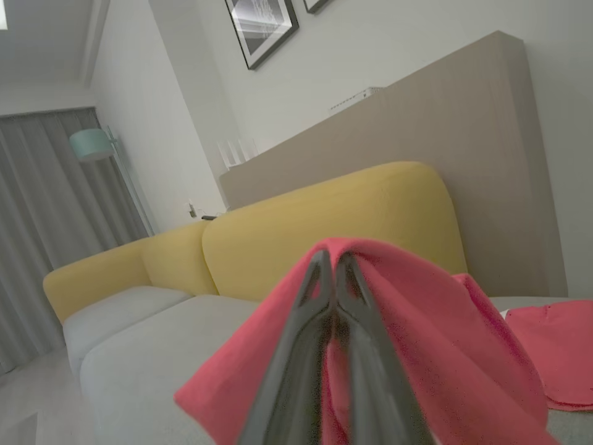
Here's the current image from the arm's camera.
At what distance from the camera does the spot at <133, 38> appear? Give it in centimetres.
200.3cm
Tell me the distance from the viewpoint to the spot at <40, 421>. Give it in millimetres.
1498mm
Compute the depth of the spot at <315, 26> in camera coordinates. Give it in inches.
50.7in
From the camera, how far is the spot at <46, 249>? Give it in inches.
111.3in
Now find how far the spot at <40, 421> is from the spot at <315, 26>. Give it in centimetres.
225.3cm
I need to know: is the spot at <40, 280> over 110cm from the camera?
yes
